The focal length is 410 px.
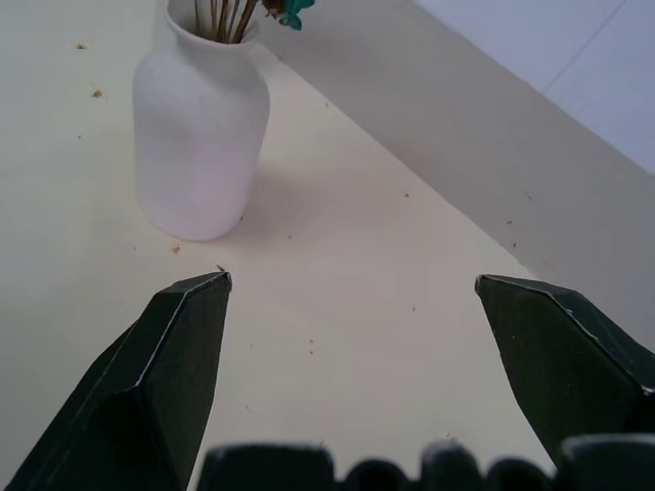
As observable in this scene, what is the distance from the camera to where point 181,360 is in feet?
0.230

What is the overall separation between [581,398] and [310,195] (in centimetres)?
30.8

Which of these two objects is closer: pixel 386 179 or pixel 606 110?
pixel 386 179

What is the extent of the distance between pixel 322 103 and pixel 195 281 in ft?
1.313

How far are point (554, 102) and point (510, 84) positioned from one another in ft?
0.257

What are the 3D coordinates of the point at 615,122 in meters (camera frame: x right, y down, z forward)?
(0.445, -0.188, 0.609)

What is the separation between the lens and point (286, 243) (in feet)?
1.046

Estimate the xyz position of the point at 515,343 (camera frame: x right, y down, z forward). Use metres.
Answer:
(0.041, 0.021, 0.086)

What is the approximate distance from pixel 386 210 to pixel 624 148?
479mm

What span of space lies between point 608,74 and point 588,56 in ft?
0.124

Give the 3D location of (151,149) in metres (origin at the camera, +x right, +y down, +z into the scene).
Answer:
(-0.099, -0.056, 0.233)

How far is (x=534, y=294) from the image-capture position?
0.080 m

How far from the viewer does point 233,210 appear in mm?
285

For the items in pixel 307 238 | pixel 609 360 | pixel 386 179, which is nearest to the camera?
pixel 609 360

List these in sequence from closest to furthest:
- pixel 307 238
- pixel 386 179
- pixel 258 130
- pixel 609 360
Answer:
pixel 609 360, pixel 258 130, pixel 307 238, pixel 386 179

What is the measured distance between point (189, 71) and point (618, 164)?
0.696 meters

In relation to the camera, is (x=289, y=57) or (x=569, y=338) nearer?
(x=569, y=338)

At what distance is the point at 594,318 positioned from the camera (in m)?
0.069

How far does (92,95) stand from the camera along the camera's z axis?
33.5cm

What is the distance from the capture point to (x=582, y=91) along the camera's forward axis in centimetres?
61.6

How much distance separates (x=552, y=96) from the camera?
25.41 inches

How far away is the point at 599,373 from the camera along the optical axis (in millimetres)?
63

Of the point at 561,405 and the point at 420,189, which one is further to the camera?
the point at 420,189
